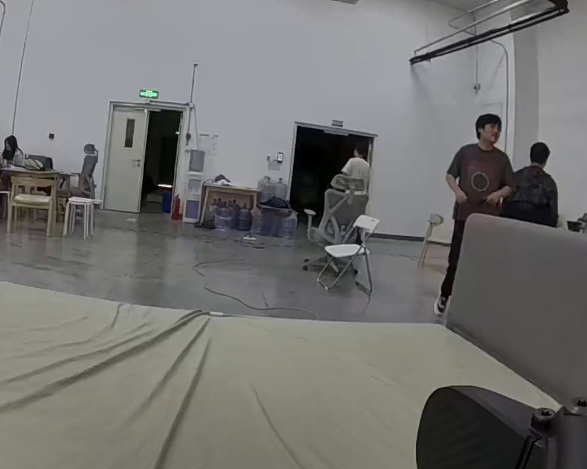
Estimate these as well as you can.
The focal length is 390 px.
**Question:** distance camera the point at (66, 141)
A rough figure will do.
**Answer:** 624cm

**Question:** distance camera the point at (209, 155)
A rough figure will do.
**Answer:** 697cm

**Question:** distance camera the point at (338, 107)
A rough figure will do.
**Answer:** 741cm

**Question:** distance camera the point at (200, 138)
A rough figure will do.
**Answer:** 687cm

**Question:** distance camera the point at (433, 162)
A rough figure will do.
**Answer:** 809cm

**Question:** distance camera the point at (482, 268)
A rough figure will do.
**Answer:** 154cm

